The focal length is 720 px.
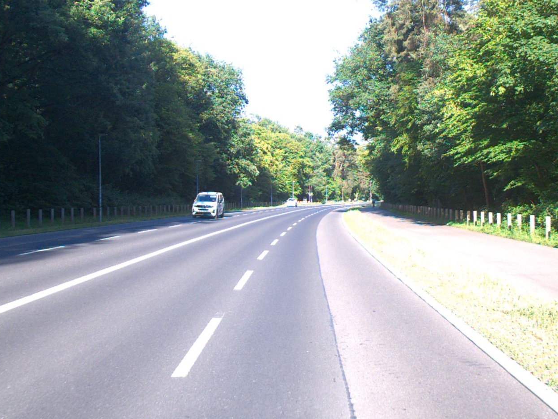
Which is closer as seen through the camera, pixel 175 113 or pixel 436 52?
pixel 436 52

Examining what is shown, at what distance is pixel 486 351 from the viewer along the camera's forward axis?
7.32 m

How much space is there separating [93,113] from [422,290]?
34666 millimetres

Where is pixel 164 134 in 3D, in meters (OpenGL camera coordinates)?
(-10.88, 6.83, -69.37)

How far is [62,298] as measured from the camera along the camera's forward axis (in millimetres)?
10772

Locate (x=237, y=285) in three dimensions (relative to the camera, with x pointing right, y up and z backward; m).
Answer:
(-0.71, -1.22, -12.34)

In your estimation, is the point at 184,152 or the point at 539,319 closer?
the point at 539,319

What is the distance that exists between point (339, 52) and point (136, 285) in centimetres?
5331

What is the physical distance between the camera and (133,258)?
17.4 m

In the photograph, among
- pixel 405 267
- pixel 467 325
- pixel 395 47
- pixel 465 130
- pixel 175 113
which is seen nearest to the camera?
pixel 467 325

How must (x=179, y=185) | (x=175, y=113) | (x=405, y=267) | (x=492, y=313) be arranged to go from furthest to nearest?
(x=179, y=185), (x=175, y=113), (x=405, y=267), (x=492, y=313)

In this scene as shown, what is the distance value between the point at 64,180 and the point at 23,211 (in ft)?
12.4

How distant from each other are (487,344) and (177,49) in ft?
219

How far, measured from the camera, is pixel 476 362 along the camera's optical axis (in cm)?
692

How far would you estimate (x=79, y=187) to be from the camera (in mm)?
50199

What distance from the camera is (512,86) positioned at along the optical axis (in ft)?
88.7

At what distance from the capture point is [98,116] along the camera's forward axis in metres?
43.0

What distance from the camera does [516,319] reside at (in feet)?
30.1

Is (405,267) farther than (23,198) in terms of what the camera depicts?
No

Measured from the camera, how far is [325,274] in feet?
47.4

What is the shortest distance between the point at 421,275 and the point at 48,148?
34.5 meters

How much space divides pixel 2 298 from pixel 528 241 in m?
18.7

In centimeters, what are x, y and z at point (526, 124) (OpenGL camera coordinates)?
(1028, 335, -2943)
